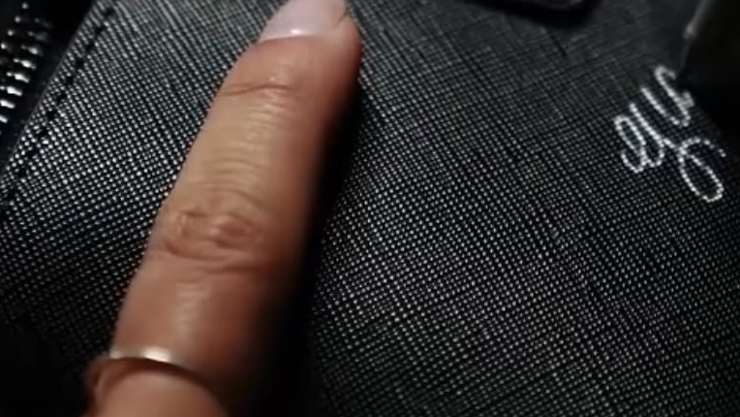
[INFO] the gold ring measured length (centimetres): 1.6
